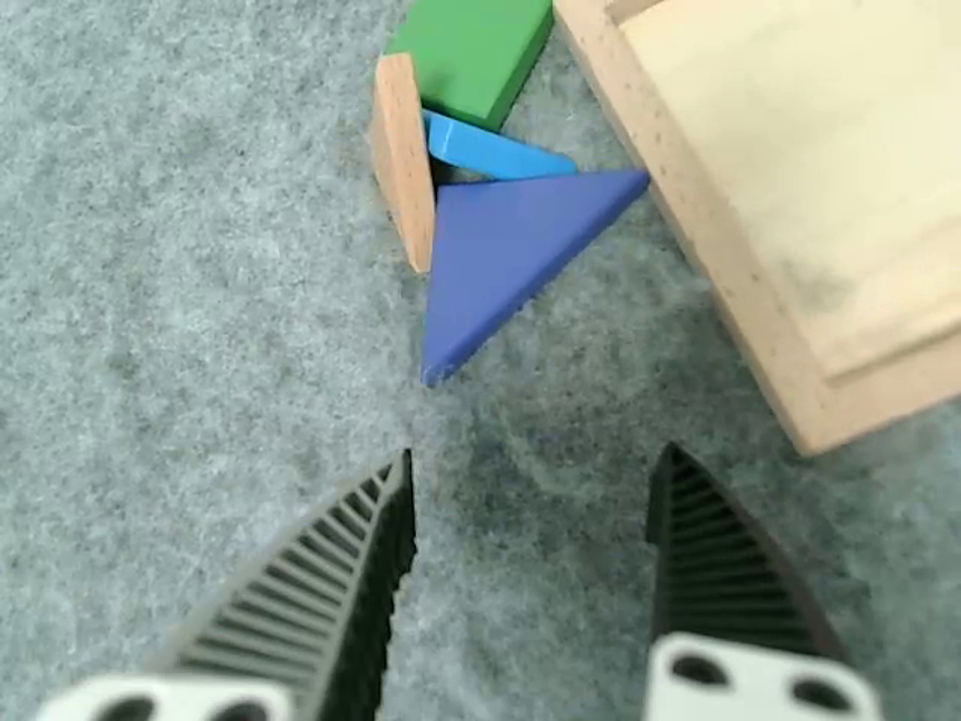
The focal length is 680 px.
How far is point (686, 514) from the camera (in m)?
0.101
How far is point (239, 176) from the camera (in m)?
0.167
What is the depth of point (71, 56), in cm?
19.4
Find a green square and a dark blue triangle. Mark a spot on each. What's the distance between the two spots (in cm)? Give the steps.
Green square: at (473, 51), depth ≈ 15.1 cm
Dark blue triangle: at (511, 248), depth ≈ 13.7 cm
Gap in the image plane ≈ 4.6 cm
Depth gap = 15.1 - 13.7 = 1.4 cm
Distance = √(gap in the image plane² + depth gap²) = √(4.6² + 1.4²) = 4.8 cm
